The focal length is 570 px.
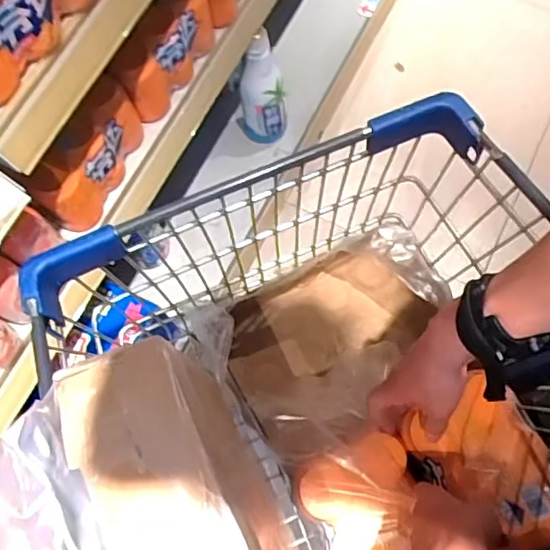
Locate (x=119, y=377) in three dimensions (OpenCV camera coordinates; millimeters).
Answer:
(-92, 61, 340)

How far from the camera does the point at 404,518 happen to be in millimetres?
572

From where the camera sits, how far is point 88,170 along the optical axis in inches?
30.19

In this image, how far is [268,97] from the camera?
1114 mm

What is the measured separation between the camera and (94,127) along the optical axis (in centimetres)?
75.6

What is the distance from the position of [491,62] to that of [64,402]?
1526 mm

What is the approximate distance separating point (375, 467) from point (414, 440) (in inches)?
2.19

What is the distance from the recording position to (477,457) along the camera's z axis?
0.58m

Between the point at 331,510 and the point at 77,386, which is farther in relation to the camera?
the point at 331,510

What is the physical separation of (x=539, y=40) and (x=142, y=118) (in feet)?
3.84

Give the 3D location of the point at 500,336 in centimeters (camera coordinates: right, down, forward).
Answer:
(16.3, 4.5, 41.6)

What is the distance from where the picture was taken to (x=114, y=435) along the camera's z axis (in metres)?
0.33

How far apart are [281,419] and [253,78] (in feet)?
2.32

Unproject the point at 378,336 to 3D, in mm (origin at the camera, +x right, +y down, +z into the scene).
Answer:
(134, 80, 746)

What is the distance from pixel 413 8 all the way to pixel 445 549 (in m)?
1.38

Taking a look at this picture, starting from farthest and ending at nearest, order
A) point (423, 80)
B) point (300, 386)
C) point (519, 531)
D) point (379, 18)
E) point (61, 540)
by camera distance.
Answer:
point (423, 80), point (379, 18), point (300, 386), point (519, 531), point (61, 540)

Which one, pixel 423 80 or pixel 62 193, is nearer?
pixel 62 193

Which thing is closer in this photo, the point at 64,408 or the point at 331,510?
the point at 64,408

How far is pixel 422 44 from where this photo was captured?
150.6 cm

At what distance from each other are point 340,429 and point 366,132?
31.2 centimetres

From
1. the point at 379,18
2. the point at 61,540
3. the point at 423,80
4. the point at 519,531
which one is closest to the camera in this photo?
the point at 61,540

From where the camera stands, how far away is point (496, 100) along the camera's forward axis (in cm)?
159.7

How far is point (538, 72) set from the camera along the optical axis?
1566mm
